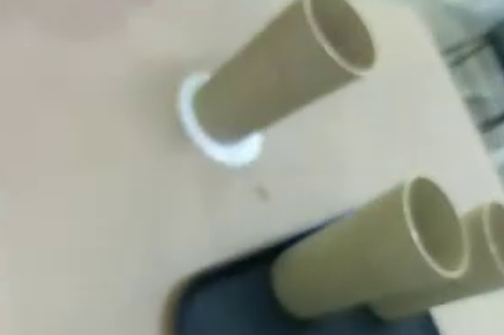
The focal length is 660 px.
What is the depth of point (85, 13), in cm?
51.8
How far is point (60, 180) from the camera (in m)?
0.45
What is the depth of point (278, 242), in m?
0.59
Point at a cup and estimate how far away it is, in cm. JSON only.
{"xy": [402, 242], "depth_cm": 48.0}
